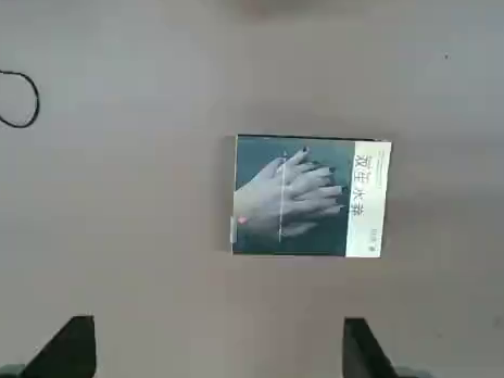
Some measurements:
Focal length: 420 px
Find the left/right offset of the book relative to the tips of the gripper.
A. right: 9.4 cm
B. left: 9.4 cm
A
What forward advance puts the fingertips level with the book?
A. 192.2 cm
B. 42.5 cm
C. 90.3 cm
B
